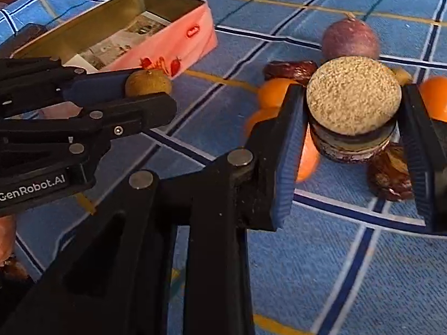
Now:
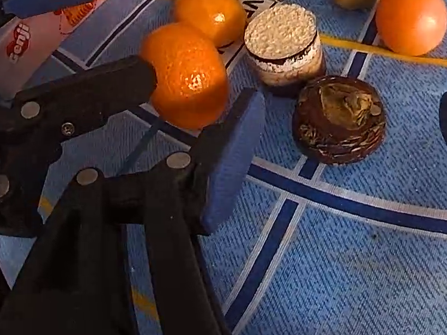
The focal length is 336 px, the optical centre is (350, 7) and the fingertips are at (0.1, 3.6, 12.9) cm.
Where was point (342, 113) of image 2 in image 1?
[403, 164]
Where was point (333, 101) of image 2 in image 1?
[397, 157]
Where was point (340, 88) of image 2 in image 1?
[400, 149]
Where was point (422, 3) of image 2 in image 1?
out of view
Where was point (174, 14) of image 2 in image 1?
[261, 103]
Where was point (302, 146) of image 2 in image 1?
[376, 190]
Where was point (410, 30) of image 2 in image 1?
[441, 110]
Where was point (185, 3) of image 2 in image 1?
[269, 93]
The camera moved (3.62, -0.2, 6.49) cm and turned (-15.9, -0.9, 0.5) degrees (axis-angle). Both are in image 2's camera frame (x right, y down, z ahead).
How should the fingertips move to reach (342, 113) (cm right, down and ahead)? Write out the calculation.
Same point in image 1: (403, 164)
Lens distortion: too large to triangulate
Estimated depth ≈ 11.8 cm
Right of the camera ≈ -0.3 cm
Down from the camera ≈ 3.9 cm
Offset = (right, down, depth) - fingertips = (-0.3, 3.9, 11.8) - (0.1, 3.6, 12.9) = (-0.4, 0.3, -1.1) cm
Between the fingers? yes
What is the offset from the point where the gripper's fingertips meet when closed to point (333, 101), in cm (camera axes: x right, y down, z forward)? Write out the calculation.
Same point in image 1: (397, 157)
Lens distortion: too large to triangulate
Estimated depth ≈ 12.2 cm
Right of the camera = (x - centre x) * depth / focal length = (333 - 350) * 12.2 / 336 = -0.6 cm
Down from the camera = (y - centre y) * depth / focal length = (101 - 7) * 12.2 / 336 = 3.4 cm
Offset = (right, down, depth) - fingertips = (-0.6, 3.4, 12.2) - (0.1, 3.6, 12.9) = (-0.7, -0.2, -0.7) cm
Between the fingers? yes
